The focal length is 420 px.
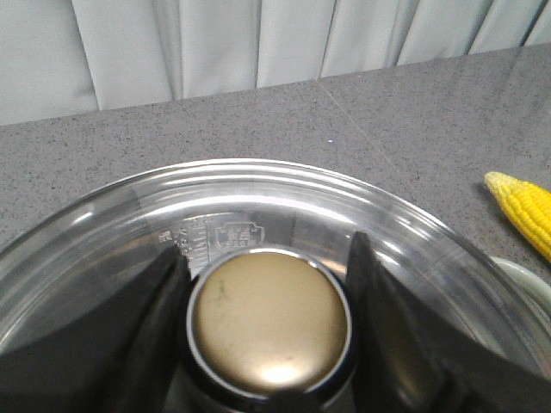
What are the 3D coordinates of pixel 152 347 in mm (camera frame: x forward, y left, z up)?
(86, 25, -32)

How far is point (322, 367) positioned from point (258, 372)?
0.014 m

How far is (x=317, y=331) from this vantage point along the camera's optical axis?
9.7cm

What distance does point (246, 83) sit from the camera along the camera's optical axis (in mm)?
539

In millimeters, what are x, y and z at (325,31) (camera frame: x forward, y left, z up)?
(528, -62, 195)

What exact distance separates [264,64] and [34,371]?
49.9cm

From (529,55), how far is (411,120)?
1.058ft

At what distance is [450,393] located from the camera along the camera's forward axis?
2.57 inches

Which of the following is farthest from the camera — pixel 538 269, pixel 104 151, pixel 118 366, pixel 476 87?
pixel 476 87

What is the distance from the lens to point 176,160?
0.429 meters

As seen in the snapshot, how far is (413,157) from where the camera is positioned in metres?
0.469

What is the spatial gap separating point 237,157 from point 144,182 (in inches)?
9.17

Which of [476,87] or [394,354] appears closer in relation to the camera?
[394,354]

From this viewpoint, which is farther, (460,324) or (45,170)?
(45,170)

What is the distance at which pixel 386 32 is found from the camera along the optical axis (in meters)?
0.574

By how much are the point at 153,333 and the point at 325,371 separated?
0.037 metres

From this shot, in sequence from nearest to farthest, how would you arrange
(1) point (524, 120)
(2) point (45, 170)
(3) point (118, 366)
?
(3) point (118, 366)
(2) point (45, 170)
(1) point (524, 120)

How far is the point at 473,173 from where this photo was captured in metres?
0.457

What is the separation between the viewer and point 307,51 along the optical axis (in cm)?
53.8

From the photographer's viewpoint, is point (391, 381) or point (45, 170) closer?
point (391, 381)

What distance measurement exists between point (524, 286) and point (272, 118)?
0.342 meters

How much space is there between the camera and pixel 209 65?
19.52 inches

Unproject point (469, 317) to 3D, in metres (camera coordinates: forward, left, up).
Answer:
(0.183, -0.083, -0.056)
